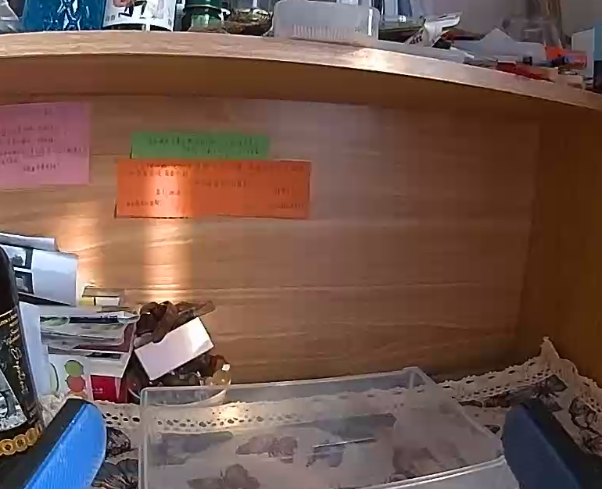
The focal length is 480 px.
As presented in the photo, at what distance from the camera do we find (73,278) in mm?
361

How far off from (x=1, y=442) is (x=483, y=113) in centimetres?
58.4

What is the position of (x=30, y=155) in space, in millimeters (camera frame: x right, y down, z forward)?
(-279, -96, 437)

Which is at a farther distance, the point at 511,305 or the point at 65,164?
the point at 511,305

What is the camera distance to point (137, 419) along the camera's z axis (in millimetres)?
406

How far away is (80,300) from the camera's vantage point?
41.8cm

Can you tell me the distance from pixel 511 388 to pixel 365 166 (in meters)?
0.32

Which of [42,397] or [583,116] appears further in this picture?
[583,116]

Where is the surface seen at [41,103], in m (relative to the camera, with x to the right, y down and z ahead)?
(-0.265, -0.147, 0.428)

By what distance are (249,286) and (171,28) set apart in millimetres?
303

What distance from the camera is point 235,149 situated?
0.49 meters

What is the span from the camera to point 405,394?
0.45m

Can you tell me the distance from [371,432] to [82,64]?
41.5cm

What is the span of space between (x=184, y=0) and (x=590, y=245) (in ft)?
1.63

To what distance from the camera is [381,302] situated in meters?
0.57

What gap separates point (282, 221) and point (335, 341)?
16.0 centimetres

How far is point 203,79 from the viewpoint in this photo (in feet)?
1.21

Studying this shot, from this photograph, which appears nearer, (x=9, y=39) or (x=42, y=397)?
(x=9, y=39)

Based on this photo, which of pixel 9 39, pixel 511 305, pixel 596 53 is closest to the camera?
pixel 9 39

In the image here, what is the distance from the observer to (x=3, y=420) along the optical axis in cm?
29.3

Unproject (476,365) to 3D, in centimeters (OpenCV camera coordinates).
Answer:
(24.5, 16.7, 62.6)

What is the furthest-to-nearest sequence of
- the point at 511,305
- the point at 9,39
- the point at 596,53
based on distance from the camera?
the point at 511,305 > the point at 596,53 > the point at 9,39

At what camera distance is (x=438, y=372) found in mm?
612
